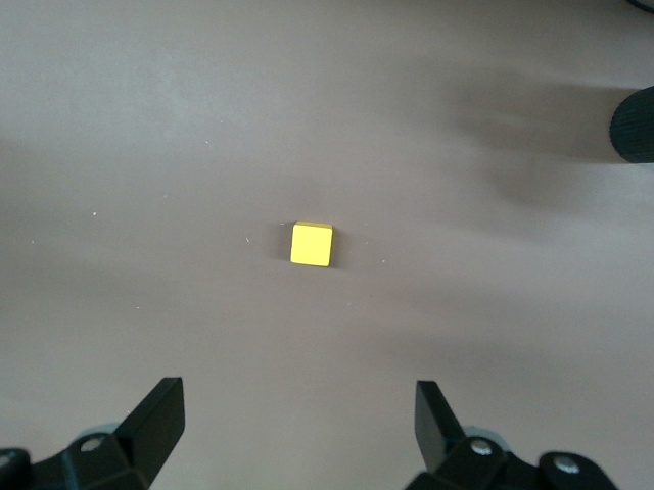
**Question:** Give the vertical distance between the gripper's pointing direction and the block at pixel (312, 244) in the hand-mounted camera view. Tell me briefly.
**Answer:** Move 2.2 centimeters up.

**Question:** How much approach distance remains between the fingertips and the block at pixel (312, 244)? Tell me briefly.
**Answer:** Estimated 35.0 centimeters.

